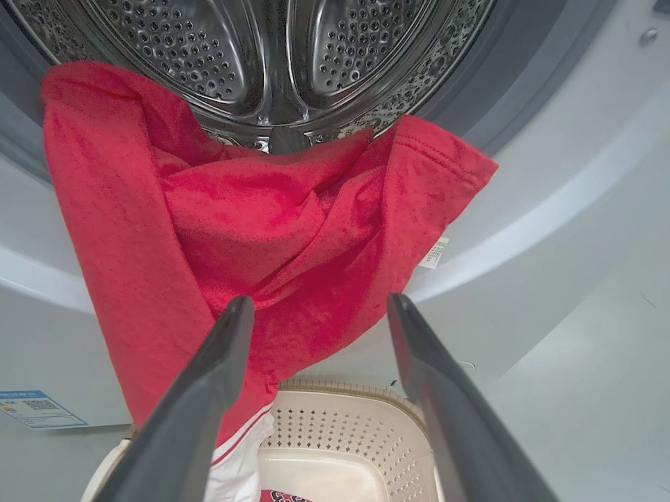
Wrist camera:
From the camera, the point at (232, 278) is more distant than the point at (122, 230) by 33 millimeters.
